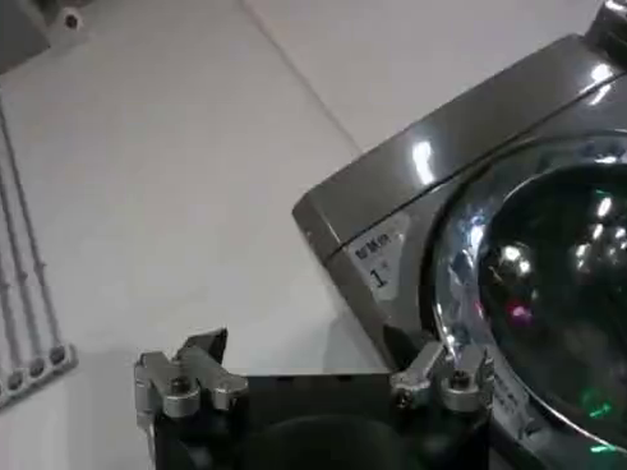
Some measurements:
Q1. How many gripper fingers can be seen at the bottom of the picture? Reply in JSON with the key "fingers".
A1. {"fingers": 2}

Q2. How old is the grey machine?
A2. The photo can't show how old it is.

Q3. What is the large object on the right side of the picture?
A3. A front-loading washing machine or dryer

Q4. Where along the depth axis is the door at (571, 308), counting from the camera, in meters?
A4. 0.68

